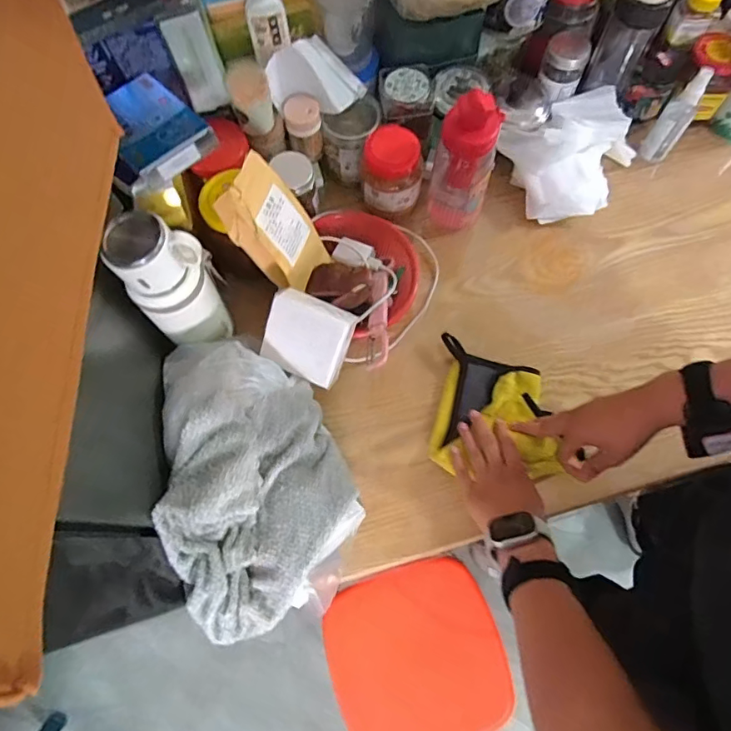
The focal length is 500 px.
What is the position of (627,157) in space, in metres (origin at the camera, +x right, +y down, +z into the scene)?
(0.392, -0.311, 0.756)

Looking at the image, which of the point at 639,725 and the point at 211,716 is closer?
the point at 639,725

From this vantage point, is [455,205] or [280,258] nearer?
[280,258]

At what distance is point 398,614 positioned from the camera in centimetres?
85.3

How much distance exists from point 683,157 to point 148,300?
0.791m

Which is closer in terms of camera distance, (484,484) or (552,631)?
(552,631)

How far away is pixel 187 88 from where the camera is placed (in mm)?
602

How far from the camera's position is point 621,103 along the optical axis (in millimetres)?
749

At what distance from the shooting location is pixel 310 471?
0.530m

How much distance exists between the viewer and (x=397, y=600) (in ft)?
2.835

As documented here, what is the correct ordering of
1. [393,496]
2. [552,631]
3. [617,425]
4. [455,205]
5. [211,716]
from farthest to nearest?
[211,716], [455,205], [393,496], [617,425], [552,631]

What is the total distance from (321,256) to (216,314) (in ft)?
0.524

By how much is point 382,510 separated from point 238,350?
10.14 inches

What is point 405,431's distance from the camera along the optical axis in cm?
65.2

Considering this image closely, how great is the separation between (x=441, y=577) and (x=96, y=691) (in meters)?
0.894

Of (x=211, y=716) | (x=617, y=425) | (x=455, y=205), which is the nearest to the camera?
(x=617, y=425)

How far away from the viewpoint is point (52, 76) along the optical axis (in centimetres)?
31.1

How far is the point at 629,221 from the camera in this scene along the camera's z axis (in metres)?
0.742

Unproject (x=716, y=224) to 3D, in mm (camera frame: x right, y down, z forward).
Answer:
(510, -205, 733)

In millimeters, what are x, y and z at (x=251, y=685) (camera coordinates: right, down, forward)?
(-267, 751, 1184)

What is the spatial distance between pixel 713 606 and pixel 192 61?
2.234ft

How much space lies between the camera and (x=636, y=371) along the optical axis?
65.8 centimetres

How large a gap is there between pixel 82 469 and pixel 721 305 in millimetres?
804
